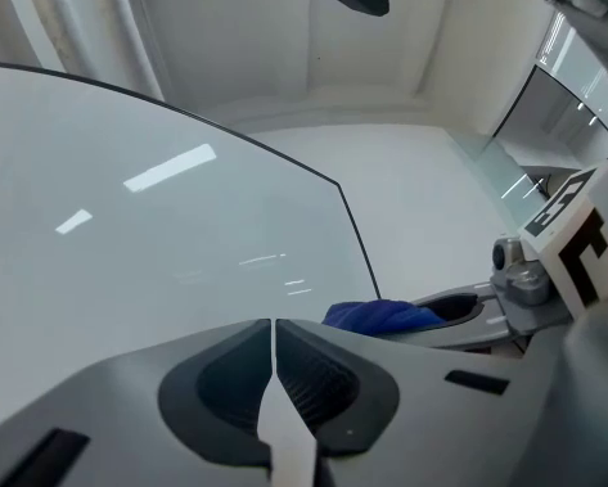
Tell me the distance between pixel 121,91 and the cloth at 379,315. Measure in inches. Roughly 22.4 inches.
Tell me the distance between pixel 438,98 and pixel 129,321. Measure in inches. Roughly 112.3 inches.
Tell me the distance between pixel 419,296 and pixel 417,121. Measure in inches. Roughly 70.9 inches.
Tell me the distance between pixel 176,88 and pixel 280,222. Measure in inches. Roughly 74.7 inches.
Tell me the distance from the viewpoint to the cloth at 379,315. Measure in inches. The cloth at 379,315 sits about 5.2 inches away.
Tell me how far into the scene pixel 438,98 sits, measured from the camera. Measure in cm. About 164.3 centimetres.
